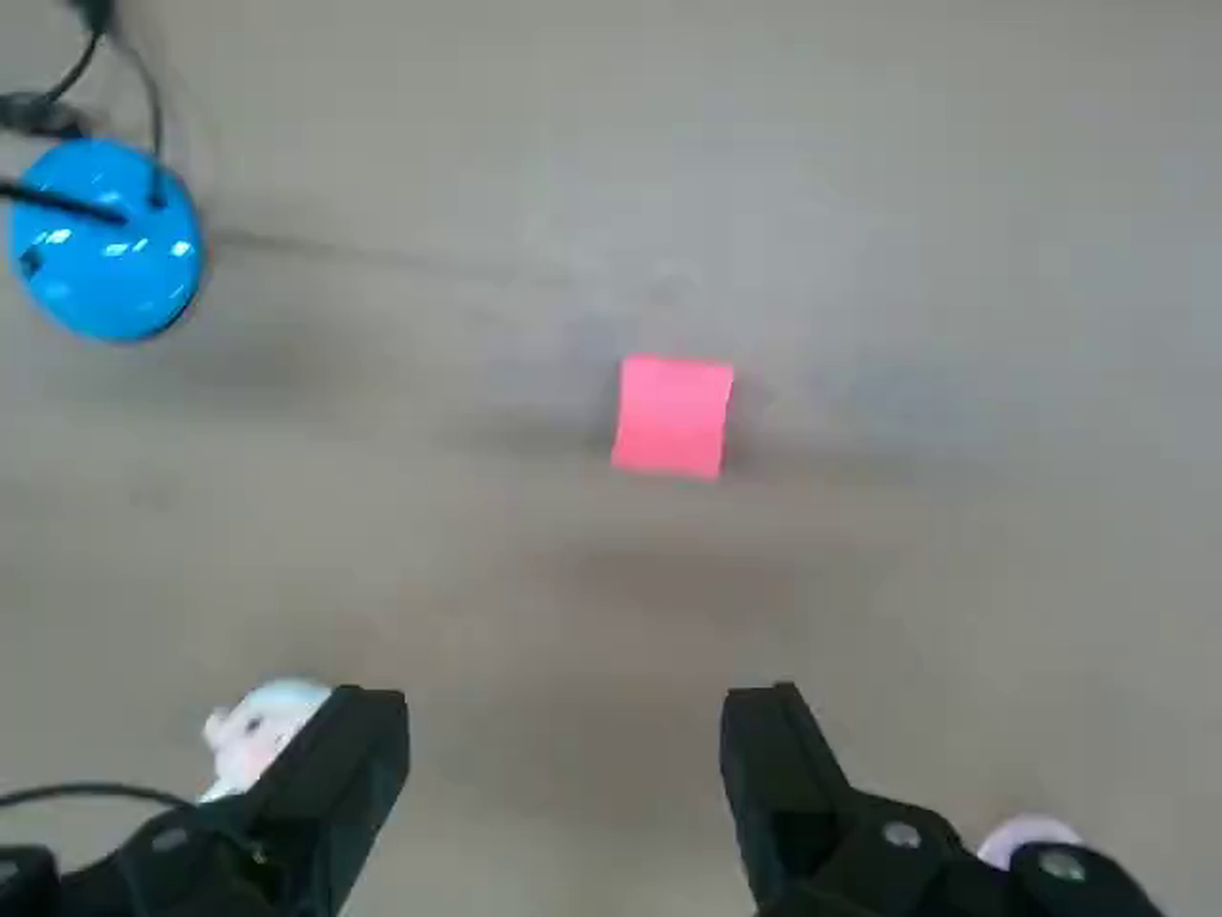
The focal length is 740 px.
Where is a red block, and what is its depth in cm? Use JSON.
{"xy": [673, 400], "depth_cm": 40.6}
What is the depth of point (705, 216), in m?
0.504
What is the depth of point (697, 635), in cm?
55.6
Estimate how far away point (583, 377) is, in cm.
52.9
